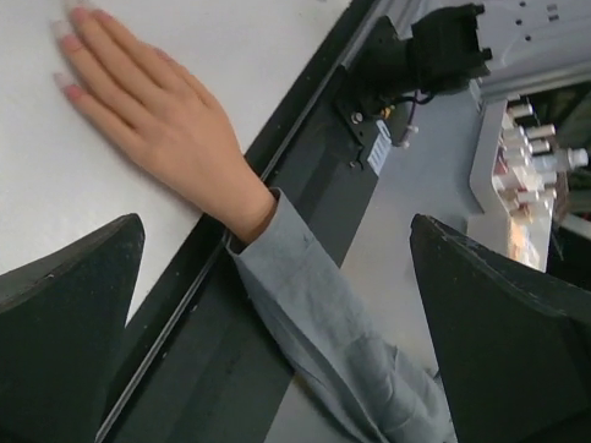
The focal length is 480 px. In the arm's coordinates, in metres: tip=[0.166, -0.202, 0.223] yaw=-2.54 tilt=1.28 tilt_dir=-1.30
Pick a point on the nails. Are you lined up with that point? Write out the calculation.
Nails: at (70, 34)
Spot straight below the gripper: (20, 256)
Offset right in the image ≈ 0.009 m
Offset up in the image ≈ 0.147 m
Image right, in the arm's axes = (cos(yaw), sin(yaw)) = (cos(-2.54), sin(-2.54)) = (-0.824, -0.566)
Image up, in the arm's axes = (-sin(yaw), cos(yaw)) = (0.566, -0.824)
Move = offset right × image right + offset up × image up = 0.009 × (-0.824, -0.566) + 0.147 × (0.566, -0.824) = (0.076, -0.126) m
Goal = tip + move = (0.166, -0.202) + (0.076, -0.126) = (0.242, -0.328) m
Distance to move = √(0.076² + (-0.126)²) = 0.147 m
Lined up (within 0.02 m)? 0.147 ≥ 0.02, so no
